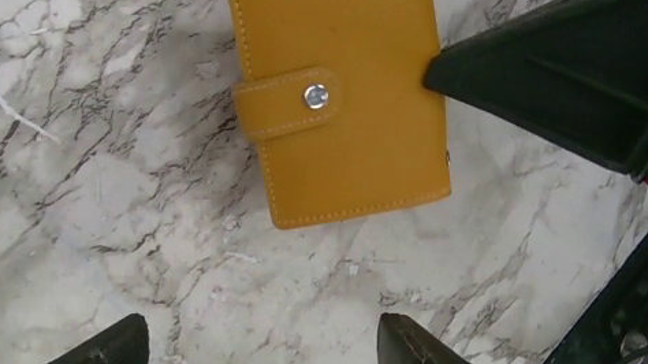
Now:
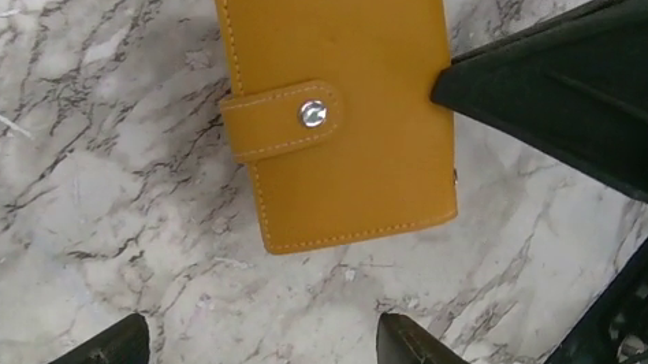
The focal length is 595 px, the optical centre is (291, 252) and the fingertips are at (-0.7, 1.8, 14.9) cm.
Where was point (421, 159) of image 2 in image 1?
[416, 140]
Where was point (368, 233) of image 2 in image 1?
[368, 208]
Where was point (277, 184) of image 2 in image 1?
[284, 163]
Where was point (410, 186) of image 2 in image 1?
[406, 165]
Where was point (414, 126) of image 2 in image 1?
[408, 110]
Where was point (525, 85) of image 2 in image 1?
[507, 69]
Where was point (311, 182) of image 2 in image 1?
[315, 160]
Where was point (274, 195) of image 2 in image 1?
[281, 172]
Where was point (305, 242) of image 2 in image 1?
[310, 217]
